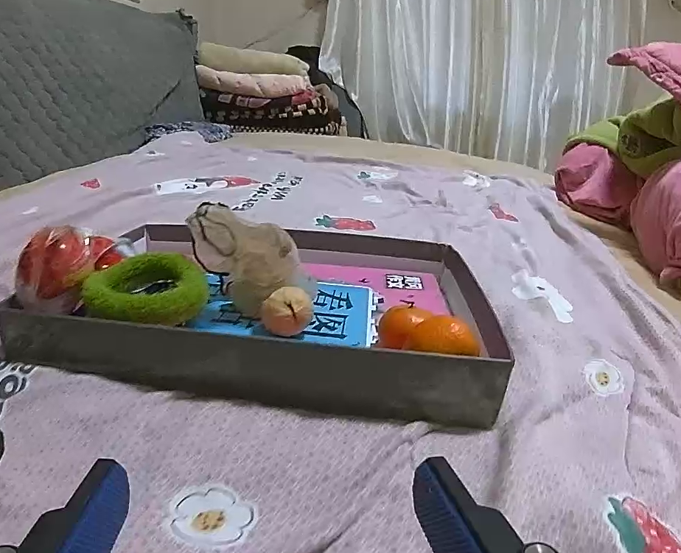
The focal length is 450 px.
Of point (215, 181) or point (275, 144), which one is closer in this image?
point (215, 181)

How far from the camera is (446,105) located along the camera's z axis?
2.68 m

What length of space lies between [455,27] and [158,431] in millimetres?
2936

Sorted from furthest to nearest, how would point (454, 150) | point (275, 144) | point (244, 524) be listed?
point (454, 150) > point (275, 144) > point (244, 524)

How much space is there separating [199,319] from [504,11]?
9.561 ft

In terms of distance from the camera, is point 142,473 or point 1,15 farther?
point 1,15

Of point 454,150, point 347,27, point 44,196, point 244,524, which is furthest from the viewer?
point 454,150

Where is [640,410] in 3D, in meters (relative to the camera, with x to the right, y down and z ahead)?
(0.197, 0.075, 0.236)

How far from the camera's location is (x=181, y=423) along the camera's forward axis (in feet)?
0.63

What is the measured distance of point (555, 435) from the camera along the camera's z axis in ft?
0.68

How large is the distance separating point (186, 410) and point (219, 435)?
2.4cm

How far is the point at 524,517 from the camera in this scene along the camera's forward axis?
148 mm

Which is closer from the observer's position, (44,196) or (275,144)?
(44,196)

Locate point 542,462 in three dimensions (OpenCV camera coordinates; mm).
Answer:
(96, 80, 180)

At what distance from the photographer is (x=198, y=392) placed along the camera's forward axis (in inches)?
8.63

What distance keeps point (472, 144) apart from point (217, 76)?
1631mm

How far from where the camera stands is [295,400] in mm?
217

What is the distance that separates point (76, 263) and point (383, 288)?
23.4 cm

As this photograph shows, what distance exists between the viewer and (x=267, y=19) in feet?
8.34

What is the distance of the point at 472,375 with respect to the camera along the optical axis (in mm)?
206

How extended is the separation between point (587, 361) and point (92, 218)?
1.790 feet

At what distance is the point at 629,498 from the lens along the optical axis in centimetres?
15.9

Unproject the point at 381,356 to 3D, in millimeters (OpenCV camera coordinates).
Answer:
(19, 36, 205)
